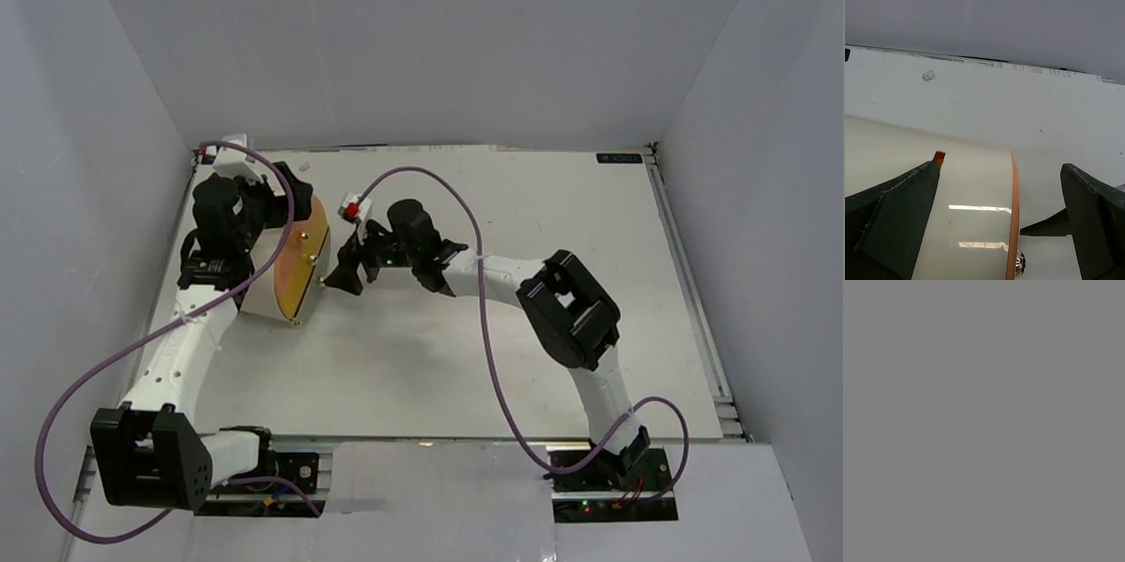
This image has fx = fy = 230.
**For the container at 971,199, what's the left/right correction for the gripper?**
left 18 mm

